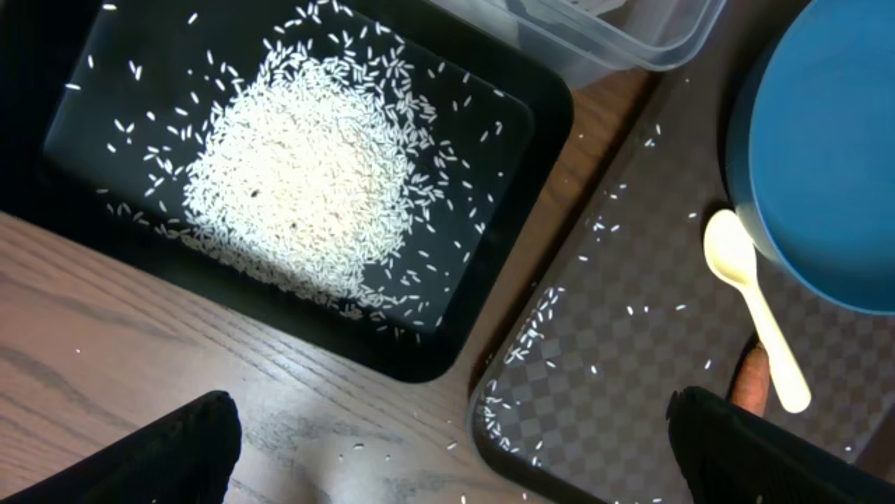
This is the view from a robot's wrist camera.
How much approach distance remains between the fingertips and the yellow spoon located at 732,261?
7.5 inches
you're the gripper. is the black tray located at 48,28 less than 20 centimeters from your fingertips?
no
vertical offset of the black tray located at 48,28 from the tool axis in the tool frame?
up: 2.9 inches
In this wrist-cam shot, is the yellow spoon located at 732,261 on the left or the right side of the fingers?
right
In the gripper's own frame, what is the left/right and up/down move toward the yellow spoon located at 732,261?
right: 7.2 inches / down: 2.4 inches
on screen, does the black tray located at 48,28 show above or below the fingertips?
above
